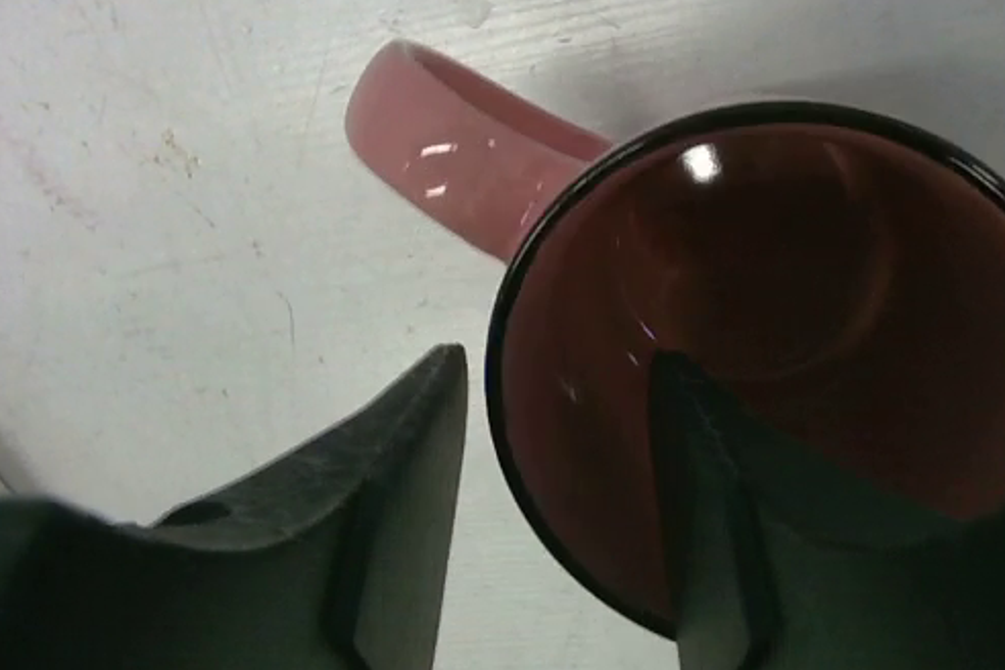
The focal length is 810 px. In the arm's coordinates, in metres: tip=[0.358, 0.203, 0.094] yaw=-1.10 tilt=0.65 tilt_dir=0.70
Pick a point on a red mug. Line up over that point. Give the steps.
Red mug: at (830, 256)
Going straight down, the gripper lands at: (558, 364)
Offset right in the picture ~ 0.059 m
Offset up in the picture ~ 0.006 m
Picture right, in the arm's axes = (cos(yaw), sin(yaw)) = (cos(-1.10), sin(-1.10)) = (0.454, -0.891)
Picture up, in the arm's axes = (-sin(yaw), cos(yaw)) = (0.891, 0.454)
Move = offset right * picture right + offset up * picture up = 0.059 * (0.454, -0.891) + 0.006 * (0.891, 0.454) = (0.032, -0.050) m
Target = tip + move = (0.358, 0.203) + (0.032, -0.050) = (0.390, 0.153) m
Distance to move = sqrt(0.032**2 + (-0.050)**2) = 0.059 m
Lined up already (within 0.02 m)? 0.059 >= 0.02, so no
